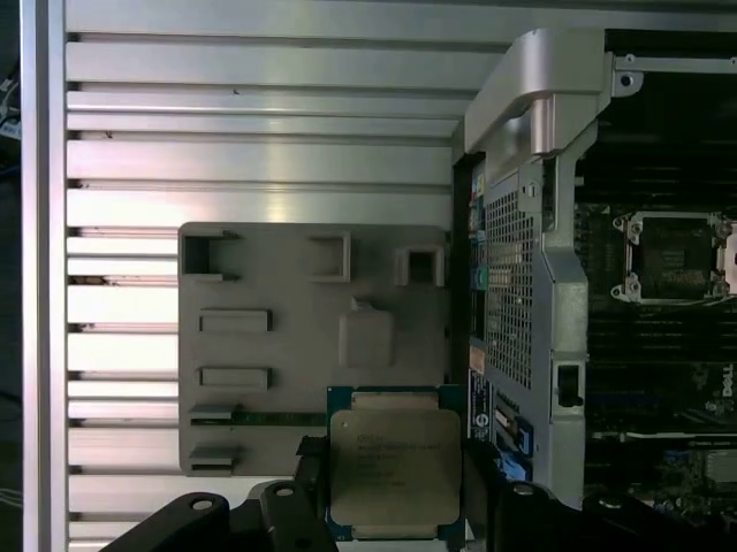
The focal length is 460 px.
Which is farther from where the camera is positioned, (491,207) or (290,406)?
(290,406)

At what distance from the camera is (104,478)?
0.38m

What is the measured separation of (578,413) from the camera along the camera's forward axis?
214 mm

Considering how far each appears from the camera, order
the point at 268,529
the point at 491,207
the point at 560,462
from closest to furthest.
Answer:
the point at 268,529 < the point at 560,462 < the point at 491,207

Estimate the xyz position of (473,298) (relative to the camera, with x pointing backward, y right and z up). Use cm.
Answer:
(-35.1, 8.1, -1.3)

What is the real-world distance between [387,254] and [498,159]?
117 millimetres

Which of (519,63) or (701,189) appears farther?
(701,189)

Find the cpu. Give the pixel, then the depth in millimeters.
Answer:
(395,465), 144 millimeters

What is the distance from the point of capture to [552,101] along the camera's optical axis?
214 millimetres

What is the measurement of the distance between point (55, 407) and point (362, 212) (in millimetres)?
299

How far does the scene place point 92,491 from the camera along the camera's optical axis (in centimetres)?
37.5

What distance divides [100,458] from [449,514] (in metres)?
0.35

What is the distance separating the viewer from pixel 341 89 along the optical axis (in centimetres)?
37.1

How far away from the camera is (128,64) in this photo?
36.5 centimetres

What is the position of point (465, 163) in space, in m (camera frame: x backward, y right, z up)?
(-0.349, 0.075, 0.090)

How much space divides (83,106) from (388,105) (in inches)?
9.75

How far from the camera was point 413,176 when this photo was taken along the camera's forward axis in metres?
0.37

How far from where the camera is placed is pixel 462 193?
14.14 inches
